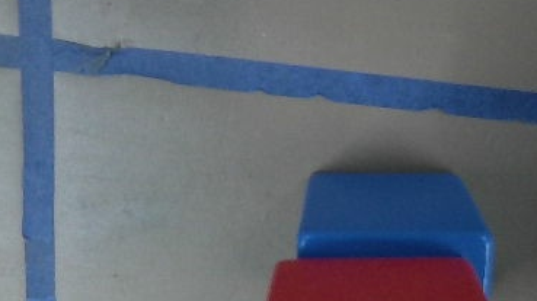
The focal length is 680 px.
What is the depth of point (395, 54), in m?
0.20
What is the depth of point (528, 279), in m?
0.22
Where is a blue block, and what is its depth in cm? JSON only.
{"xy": [358, 215], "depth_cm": 18.0}
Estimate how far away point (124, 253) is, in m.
0.22
